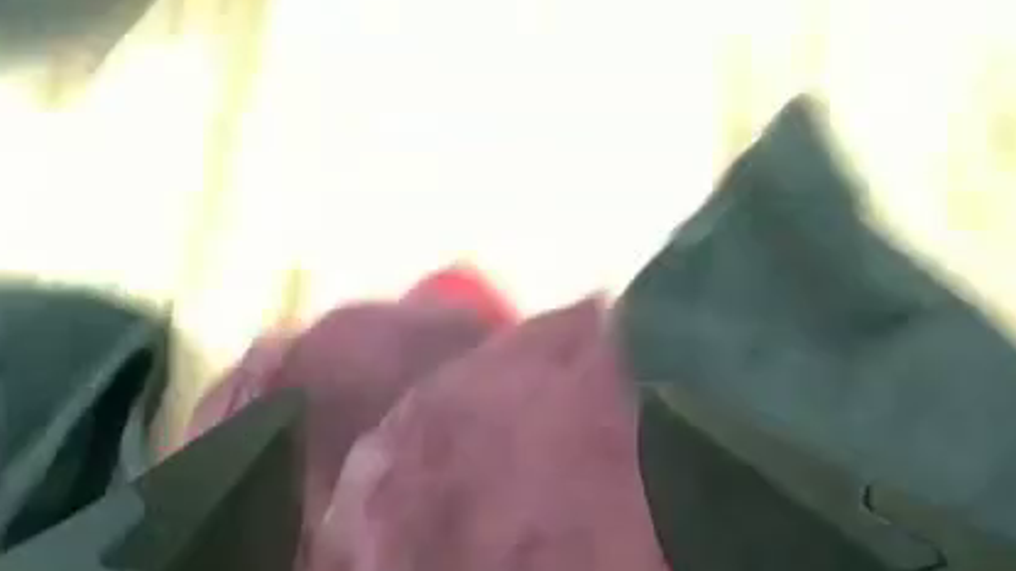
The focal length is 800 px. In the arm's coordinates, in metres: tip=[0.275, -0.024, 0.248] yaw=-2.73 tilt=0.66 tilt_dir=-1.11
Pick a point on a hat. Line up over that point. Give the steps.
Hat: pixel (449, 501)
Going straight down, the gripper lands at: (457, 490)
Gap right in the picture ≈ -0.003 m
Gap up in the picture ≈ -0.003 m
Picture right, in the arm's axes = (cos(yaw), sin(yaw)) = (cos(-2.73), sin(-2.73)) = (-0.916, -0.400)
Picture up, in the arm's axes = (-sin(yaw), cos(yaw)) = (0.400, -0.916)
Move = gap right × picture right + gap up × picture up = -0.003 × (-0.916, -0.400) + (-0.003) × (0.400, -0.916) = (0.002, 0.004) m
New position = tip + move = (0.275, -0.024) + (0.002, 0.004) = (0.277, -0.020) m
Distance to move = √(0.002² + 0.004²) = 0.004 m
Lined up before moving (within 0.02 m)? 0.004 < 0.02, so yes
